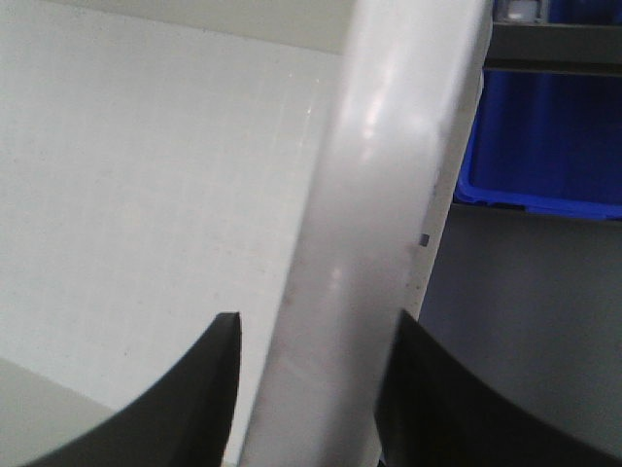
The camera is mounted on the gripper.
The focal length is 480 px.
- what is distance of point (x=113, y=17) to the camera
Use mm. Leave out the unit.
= 328
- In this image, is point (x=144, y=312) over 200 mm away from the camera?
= Yes
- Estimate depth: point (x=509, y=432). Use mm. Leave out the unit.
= 71
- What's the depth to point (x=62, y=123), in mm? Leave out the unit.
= 342
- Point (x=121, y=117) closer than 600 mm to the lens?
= Yes
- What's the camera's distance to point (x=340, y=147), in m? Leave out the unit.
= 0.084
